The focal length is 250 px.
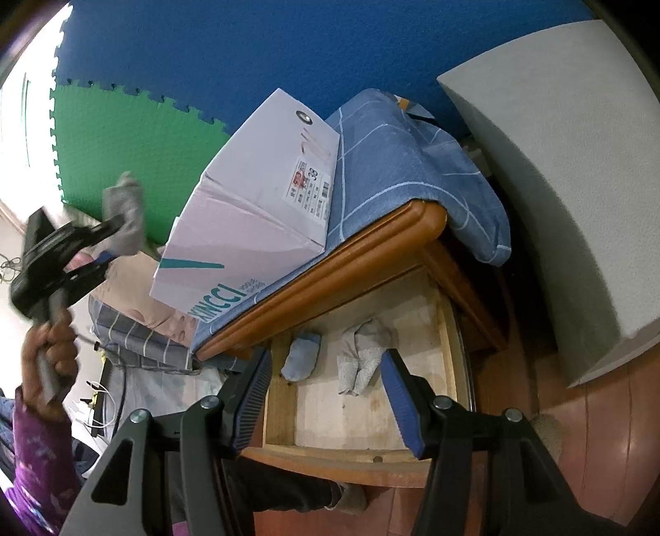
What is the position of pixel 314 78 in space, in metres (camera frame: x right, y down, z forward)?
(-0.021, -0.411, 0.381)

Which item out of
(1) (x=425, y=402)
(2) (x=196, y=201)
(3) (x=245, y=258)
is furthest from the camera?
(3) (x=245, y=258)

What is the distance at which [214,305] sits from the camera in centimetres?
32.1

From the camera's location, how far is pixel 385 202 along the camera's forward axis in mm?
168

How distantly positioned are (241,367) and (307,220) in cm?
41.5

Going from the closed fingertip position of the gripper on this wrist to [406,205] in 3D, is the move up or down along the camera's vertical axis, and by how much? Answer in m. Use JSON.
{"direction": "up", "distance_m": 0.090}

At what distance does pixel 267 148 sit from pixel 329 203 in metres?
0.08

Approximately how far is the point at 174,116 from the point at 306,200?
531mm

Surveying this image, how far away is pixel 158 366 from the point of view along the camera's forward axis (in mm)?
1006

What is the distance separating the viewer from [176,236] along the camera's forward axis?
0.19m

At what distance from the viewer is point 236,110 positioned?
44.5 cm

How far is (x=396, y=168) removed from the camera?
181 mm

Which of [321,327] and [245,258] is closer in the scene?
[245,258]

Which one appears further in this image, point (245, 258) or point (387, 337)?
point (387, 337)

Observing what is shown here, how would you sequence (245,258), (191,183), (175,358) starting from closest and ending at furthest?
(245,258) → (191,183) → (175,358)

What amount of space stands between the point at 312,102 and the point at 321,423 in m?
0.64

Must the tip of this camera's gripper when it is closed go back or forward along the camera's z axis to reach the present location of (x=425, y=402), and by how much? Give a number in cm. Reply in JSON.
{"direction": "back", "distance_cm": 4.9}

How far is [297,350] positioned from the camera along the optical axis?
1.596ft

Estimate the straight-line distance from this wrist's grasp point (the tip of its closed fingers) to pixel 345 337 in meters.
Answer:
0.28

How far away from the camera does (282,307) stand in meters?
0.25

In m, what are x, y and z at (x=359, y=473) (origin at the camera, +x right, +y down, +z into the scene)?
(0.033, 0.179, 0.190)

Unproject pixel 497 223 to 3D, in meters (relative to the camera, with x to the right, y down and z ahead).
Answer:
(0.188, -0.067, 0.224)

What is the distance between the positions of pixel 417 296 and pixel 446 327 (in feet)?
0.43

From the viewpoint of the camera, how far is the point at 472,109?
0.641 ft

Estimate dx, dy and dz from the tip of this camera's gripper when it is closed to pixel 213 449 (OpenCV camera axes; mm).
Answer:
(-34, 13, -71)

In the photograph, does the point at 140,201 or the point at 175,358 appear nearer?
the point at 140,201

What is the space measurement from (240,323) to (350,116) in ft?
1.13
